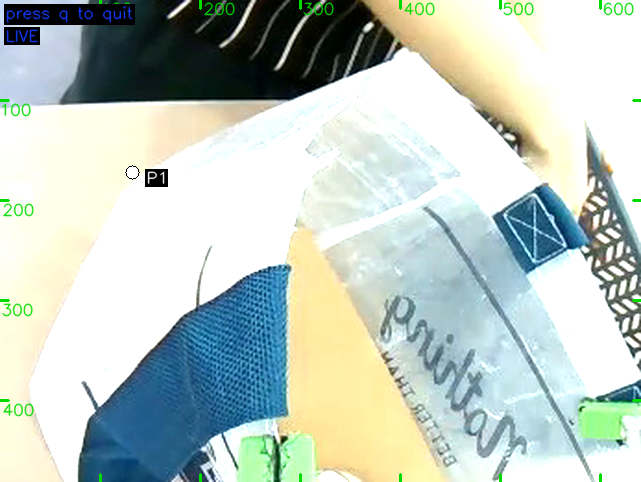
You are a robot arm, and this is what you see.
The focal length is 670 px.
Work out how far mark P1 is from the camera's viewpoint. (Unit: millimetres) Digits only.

471

